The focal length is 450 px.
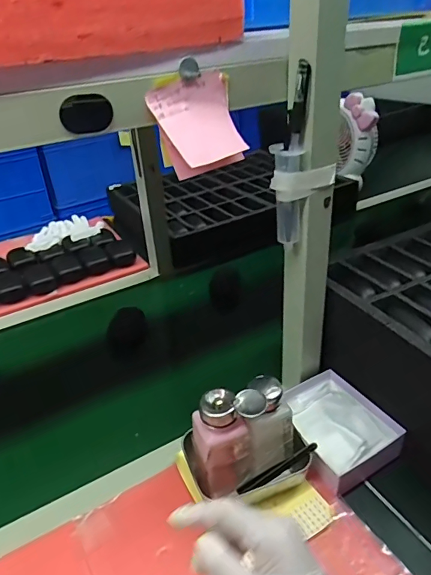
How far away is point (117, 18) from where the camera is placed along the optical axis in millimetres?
336

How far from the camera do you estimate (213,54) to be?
393 mm

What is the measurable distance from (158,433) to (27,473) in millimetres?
235

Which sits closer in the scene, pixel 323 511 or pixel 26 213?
pixel 323 511

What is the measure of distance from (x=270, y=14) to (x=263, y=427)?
17.34 inches

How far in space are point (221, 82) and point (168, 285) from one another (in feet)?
1.934

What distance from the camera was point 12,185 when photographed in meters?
2.183

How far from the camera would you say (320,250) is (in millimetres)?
528

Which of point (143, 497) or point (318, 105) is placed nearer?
point (318, 105)

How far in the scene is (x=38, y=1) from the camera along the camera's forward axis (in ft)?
0.997

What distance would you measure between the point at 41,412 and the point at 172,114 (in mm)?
629

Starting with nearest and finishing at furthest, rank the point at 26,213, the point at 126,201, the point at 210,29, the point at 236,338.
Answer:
the point at 210,29
the point at 236,338
the point at 126,201
the point at 26,213

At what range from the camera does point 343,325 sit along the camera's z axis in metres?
0.577

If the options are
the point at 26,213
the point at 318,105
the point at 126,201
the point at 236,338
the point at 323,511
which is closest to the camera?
the point at 318,105

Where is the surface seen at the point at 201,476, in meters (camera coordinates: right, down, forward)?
(-0.015, 0.205, 0.485)

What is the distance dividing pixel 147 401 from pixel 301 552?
54.6cm

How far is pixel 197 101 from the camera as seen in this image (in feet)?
1.312

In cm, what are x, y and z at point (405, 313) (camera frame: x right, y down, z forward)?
(22.9, 3.1, 53.8)

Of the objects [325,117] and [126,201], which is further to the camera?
[126,201]

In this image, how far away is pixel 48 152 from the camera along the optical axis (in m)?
2.173

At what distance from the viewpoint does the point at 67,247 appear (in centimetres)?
103.2

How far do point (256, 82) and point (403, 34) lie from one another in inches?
7.26

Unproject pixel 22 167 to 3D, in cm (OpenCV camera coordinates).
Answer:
(-93.7, -58.4, 216.4)
